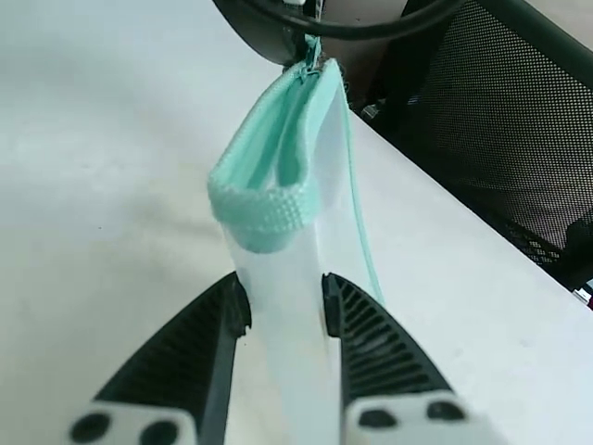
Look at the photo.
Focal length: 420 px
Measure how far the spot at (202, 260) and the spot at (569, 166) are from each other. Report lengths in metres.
I get 0.561 metres.
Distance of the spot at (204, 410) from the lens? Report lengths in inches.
Maybe 3.1 inches.
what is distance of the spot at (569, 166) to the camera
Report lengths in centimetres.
60.3 centimetres or so.
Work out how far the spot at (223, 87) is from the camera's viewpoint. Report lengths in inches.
Approximately 16.2 inches.
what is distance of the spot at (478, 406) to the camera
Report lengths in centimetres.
It's roughly 30.1 centimetres from the lens.
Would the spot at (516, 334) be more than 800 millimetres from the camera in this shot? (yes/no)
No
